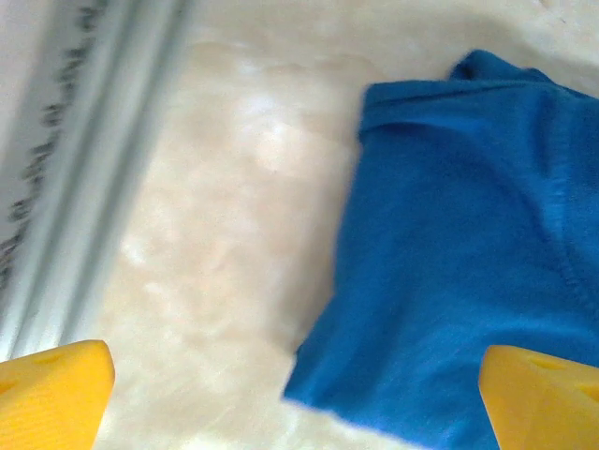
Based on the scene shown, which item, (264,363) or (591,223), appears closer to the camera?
(591,223)

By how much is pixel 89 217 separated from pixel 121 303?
0.046 metres

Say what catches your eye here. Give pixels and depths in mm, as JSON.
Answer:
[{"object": "metal frame rail", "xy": [75, 141], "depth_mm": 183}]

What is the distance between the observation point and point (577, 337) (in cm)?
14.6

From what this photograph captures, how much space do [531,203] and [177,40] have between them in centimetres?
17.6

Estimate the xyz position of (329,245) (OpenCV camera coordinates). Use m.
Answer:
(0.018, 0.009, 0.187)

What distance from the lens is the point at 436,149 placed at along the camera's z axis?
5.85 inches

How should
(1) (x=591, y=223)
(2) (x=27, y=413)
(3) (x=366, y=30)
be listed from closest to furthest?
(2) (x=27, y=413) < (1) (x=591, y=223) < (3) (x=366, y=30)

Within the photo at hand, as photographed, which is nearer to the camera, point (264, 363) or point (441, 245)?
point (441, 245)

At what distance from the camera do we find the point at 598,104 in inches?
5.62

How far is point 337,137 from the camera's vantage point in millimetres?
184

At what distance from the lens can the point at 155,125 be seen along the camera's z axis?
0.182 meters

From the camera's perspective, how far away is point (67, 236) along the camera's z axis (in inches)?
7.26

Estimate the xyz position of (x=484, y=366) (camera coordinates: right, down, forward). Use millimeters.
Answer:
(49, 35, 94)

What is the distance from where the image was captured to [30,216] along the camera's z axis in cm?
18.5

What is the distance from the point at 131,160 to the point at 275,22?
99 mm

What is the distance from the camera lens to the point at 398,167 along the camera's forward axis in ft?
0.501

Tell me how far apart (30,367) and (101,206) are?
0.401 feet
